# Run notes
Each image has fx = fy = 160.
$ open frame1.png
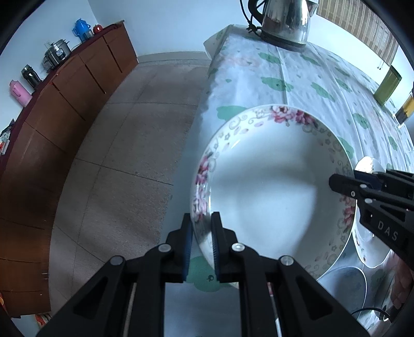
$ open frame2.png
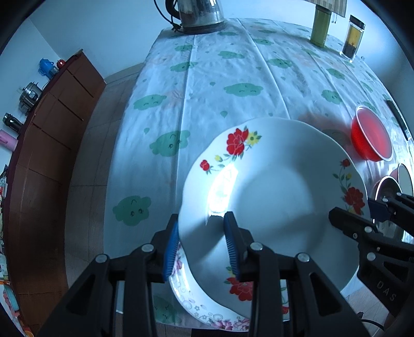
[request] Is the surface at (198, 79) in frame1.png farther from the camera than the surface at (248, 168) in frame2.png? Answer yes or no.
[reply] yes
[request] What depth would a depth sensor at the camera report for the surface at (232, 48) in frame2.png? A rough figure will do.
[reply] about 31 cm
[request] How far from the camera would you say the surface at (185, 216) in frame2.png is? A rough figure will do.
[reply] about 11 cm
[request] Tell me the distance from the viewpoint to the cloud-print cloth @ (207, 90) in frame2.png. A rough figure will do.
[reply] about 26 cm
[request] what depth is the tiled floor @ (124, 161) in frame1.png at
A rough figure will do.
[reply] about 117 cm
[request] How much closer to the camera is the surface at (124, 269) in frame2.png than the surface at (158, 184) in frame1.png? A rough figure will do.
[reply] 102 cm
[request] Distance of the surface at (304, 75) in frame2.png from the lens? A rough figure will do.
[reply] about 25 cm
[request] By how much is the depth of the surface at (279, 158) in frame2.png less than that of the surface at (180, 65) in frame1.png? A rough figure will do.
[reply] 143 cm
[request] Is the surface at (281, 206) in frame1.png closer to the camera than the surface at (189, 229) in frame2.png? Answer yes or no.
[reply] no
